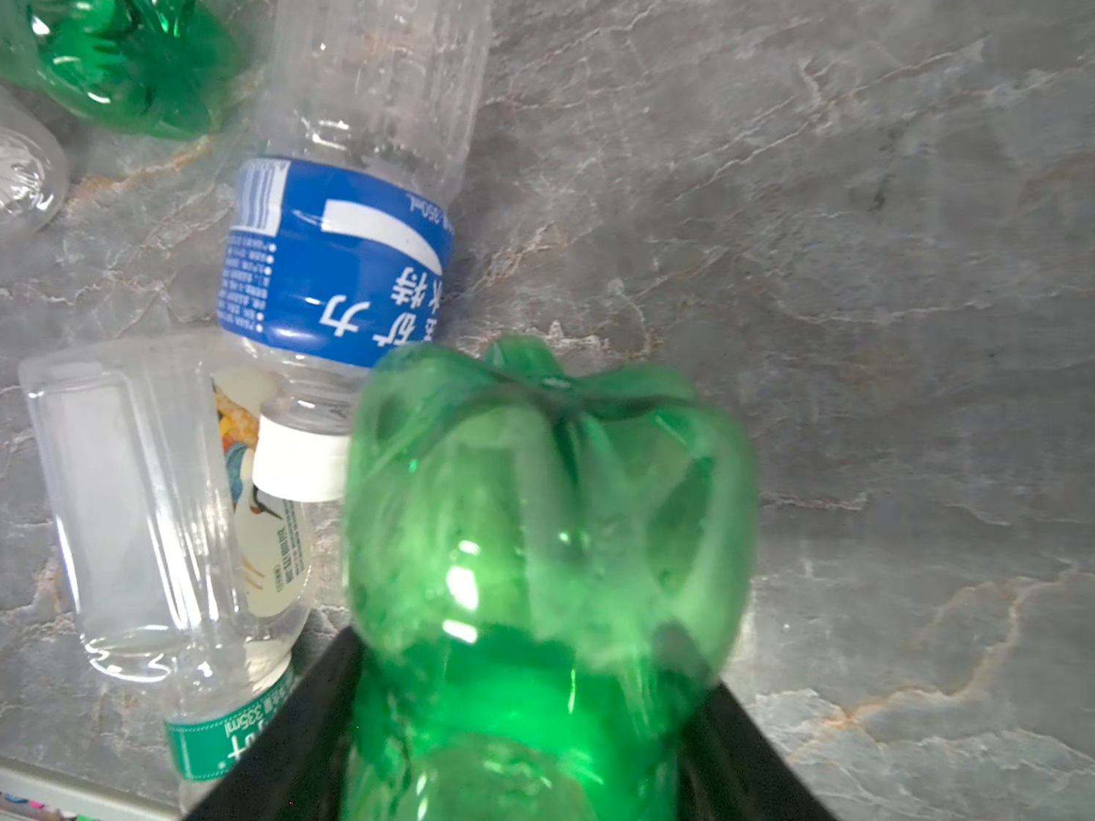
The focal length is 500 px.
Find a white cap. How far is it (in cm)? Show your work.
Location: (300, 462)
Edge pixels: (294, 500), (305, 431)
Span in the image = √((305 − 294)² + (500 − 431)²) = 70 px
Actual span ≈ 2.0 cm
Depth = focal length × actual span / span in the image = 500 × 2.0 / 70 = 14.3 cm
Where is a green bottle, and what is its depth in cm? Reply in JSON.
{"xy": [89, 23], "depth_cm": 15.1}
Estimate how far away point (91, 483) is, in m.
0.140
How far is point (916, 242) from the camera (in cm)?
15.5
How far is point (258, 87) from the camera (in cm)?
20.0
